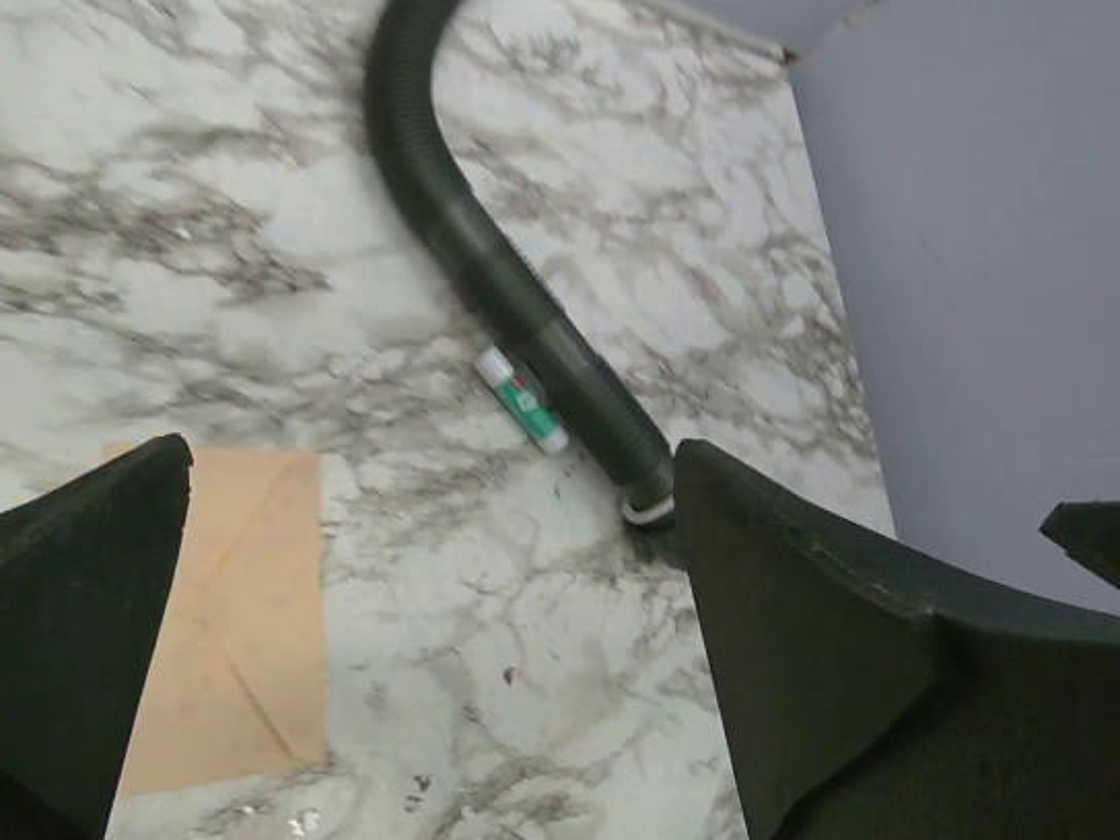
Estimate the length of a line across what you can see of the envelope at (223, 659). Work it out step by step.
True size ~ 16.0 cm
Edge pixels: (223, 449), (223, 779)
Size in pixels = 779 - 449 = 330 px
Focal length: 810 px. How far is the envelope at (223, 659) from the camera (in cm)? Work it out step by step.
Distance from the camera = focal length * true size / size in pixels = 810 * 16.0 / 330 = 39.3 cm
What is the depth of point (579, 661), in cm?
51.6
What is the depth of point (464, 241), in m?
0.508
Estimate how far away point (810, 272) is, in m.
0.792
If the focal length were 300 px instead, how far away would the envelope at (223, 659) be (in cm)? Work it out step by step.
Distance from the camera = focal length * true size / size in pixels = 300 * 16.0 / 330 = 14.5 cm
